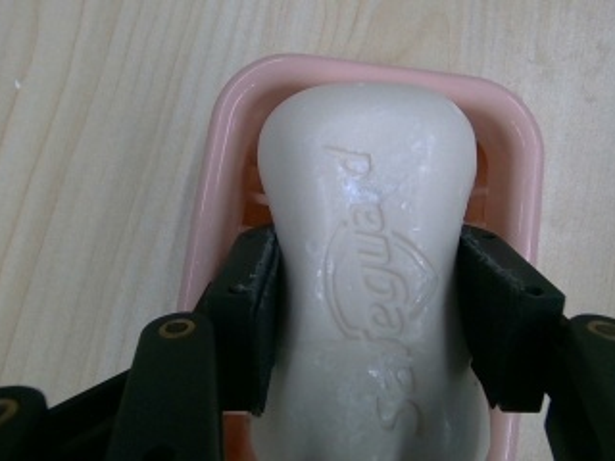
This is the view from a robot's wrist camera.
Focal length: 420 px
Input: How far apart, point to point, are the pink soap dish near <210, 202> and the white soap bar near <373, 239>? Round it. Use a full sentence.
Output: The segment joining the pink soap dish near <210, 202> and the white soap bar near <373, 239> has a length of 5 centimetres.
Input: What distance separates the white soap bar near <373, 239> from the camera? Round it. Use a full sentence.
Output: From the lens, the white soap bar near <373, 239> is about 8 centimetres away.
Input: distance camera the pink soap dish near <210, 202>
Round it. Use a full sentence.
Output: The camera sees the pink soap dish near <210, 202> at a depth of 11 centimetres.
Input: How far is the spot at <204, 104> located from the spot at <114, 85>? Round it. Use a full sentence.
Output: distance from the spot at <204, 104> to the spot at <114, 85> is roughly 3 centimetres
Input: What's the camera's distance to the spot at <100, 229>? Round it. Use a full sentence.
Output: The range from the camera to the spot at <100, 229> is 14 centimetres.
Input: Is distance camera to the spot at <204, 104> smaller than 5.6 centimetres?
Output: no
